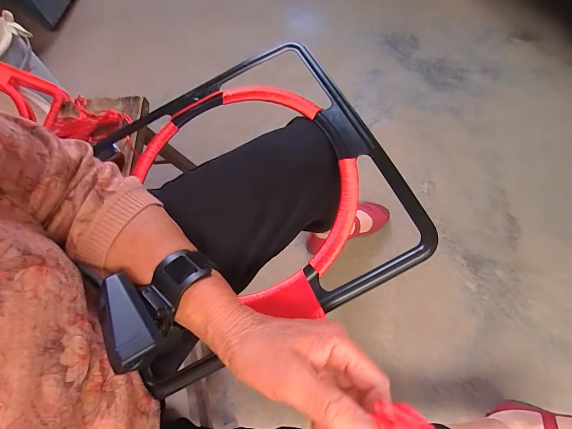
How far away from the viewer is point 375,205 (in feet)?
2.806

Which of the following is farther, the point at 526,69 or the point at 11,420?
the point at 526,69

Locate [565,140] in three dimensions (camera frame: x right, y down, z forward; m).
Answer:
(0.883, -0.234, 0.908)

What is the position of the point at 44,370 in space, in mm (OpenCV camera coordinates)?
(-152, 98, 192)

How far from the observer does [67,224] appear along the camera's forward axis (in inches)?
10.57

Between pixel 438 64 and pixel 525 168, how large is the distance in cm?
49.2

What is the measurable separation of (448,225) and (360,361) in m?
0.765

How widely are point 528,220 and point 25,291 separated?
1048mm

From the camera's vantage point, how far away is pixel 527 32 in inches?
41.39

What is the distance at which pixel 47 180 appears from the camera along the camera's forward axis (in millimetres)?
250

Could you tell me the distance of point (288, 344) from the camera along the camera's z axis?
0.676 ft

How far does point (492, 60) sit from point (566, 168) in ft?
1.496

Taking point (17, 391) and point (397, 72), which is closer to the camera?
point (17, 391)

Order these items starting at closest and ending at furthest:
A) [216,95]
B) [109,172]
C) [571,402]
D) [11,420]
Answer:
1. [11,420]
2. [109,172]
3. [216,95]
4. [571,402]

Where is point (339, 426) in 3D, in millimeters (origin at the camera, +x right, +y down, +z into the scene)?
(31, 125, 175)

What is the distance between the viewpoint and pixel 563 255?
76.7cm

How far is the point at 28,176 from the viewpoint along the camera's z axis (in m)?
0.245

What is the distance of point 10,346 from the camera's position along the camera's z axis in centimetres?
17.8

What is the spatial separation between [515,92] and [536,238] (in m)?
0.525

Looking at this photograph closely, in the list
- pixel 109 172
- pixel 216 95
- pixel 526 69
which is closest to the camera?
pixel 109 172

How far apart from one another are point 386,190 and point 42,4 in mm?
1499

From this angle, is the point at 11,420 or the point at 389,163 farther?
the point at 389,163

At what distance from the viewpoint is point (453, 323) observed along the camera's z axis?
0.745 m
